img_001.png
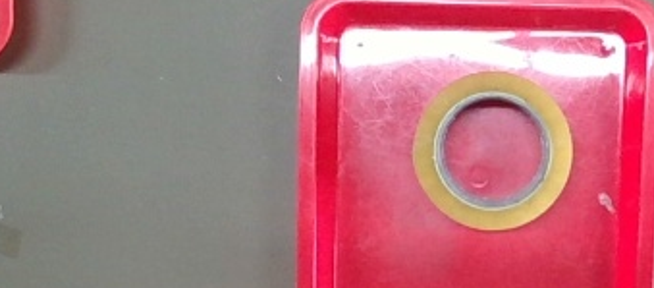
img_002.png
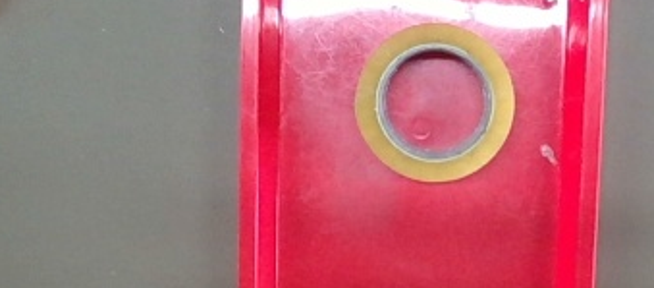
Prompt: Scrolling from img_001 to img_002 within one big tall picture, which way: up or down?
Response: Down

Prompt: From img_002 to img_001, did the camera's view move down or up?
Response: Up

